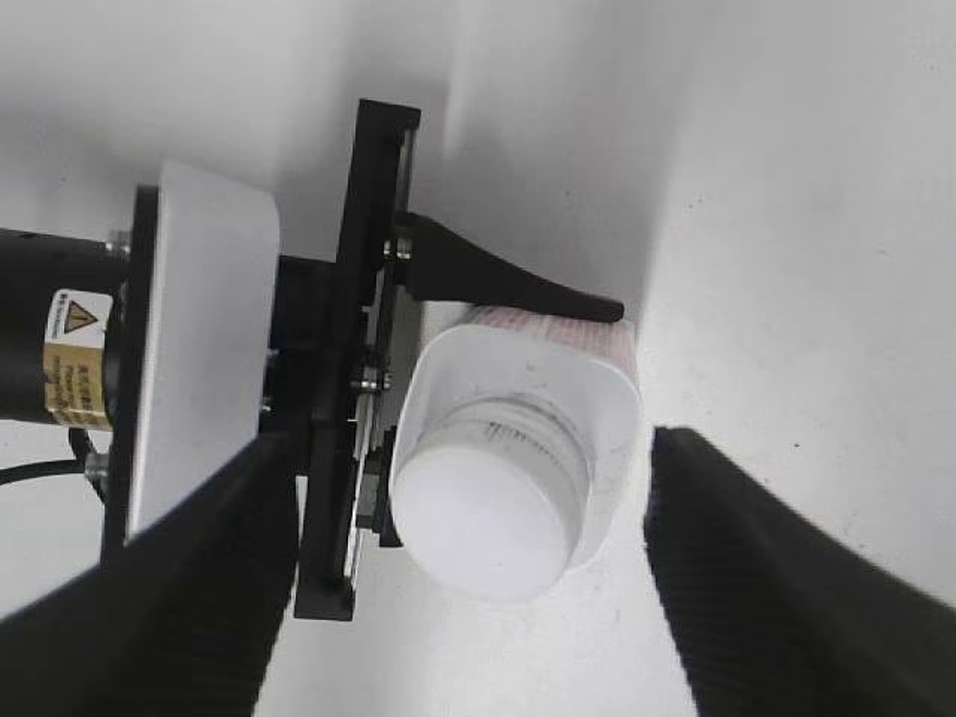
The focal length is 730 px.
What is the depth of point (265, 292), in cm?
13.8
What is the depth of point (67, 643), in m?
0.067
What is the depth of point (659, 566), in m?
0.115
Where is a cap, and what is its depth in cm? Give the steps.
Pixel: (492, 517)
Edges: (449, 584), (537, 407)
Size in pixels = sqrt((537 - 449)^2 + (584 - 407)^2) = 198 px
Physical size ≈ 4.1 cm
Depth = focal length * physical size / size in pixels = 730 * 4.1 / 198 = 15.1 cm
